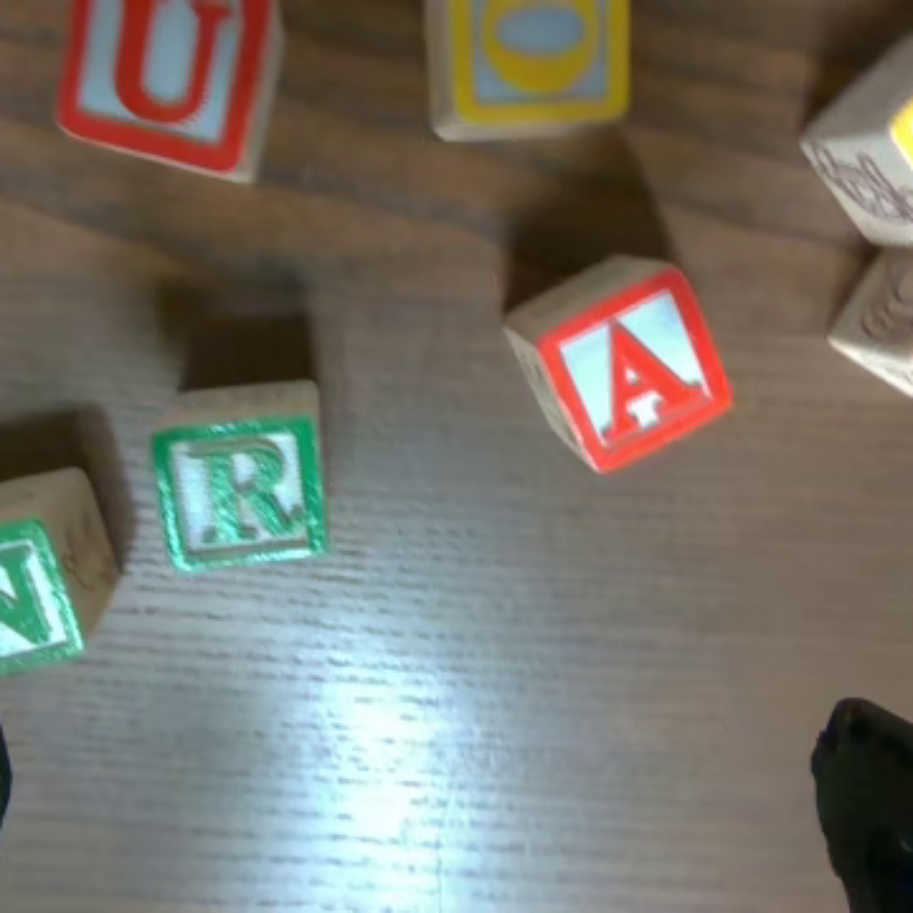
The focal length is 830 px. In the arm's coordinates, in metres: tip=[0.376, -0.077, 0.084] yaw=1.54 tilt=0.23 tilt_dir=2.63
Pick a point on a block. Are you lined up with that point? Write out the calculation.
Block: pixel (625, 369)
Spot straight below the gripper: (354, 504)
Gap right in the picture ≈ 0.047 m
Gap up in the picture ≈ 0.035 m
Picture right, in the arm's axes = (cos(yaw), sin(yaw)) = (cos(1.54), sin(1.54)) = (0.031, 1.000)
Picture up, in the arm's axes = (-sin(yaw), cos(yaw)) = (-1.000, 0.031)
Move = gap right · picture right + gap up · picture up = 0.047 · (0.031, 1.000) + 0.035 · (-1.000, 0.031) = (-0.034, 0.048) m
New position = tip + move = (0.376, -0.077) + (-0.034, 0.048) = (0.342, -0.029) m
Length of the move = √((-0.034)² + 0.048²) = 0.059 m
Lined up (within 0.02 m)? 0.059 ≥ 0.02, so no
